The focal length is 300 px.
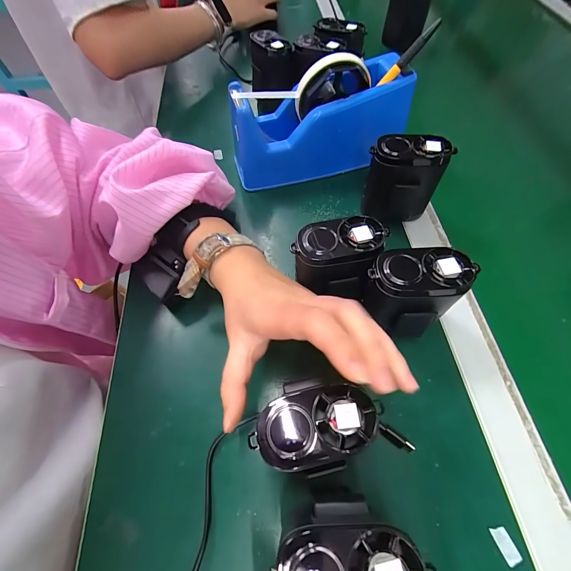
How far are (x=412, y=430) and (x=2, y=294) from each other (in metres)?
0.314

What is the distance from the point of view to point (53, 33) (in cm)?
44.0

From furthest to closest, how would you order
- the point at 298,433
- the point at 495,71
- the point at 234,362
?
the point at 495,71 > the point at 234,362 > the point at 298,433

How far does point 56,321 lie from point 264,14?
611mm

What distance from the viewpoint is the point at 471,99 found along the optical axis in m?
1.027

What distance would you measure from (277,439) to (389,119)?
0.361m

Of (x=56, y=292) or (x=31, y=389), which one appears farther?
(x=56, y=292)

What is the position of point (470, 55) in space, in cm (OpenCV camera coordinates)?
(62.5, -77.5, 100.1)

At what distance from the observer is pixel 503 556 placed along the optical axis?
193mm

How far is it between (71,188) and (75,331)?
12.2 centimetres

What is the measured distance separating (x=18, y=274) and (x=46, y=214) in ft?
0.155

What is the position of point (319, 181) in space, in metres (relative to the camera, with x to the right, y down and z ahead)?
(0.042, -0.128, 0.367)

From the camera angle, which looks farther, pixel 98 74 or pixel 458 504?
pixel 98 74

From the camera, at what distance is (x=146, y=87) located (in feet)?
1.801

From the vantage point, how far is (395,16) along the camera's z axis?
526 mm

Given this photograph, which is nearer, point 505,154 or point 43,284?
point 43,284

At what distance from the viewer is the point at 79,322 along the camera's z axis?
267mm

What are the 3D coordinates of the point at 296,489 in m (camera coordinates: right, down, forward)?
(0.006, 0.115, 0.168)

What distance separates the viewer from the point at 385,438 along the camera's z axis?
22.4 centimetres

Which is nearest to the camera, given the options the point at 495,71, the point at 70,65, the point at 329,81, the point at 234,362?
the point at 234,362

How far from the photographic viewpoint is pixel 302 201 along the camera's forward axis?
358mm

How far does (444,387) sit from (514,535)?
98mm

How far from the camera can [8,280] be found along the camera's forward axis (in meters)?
0.208
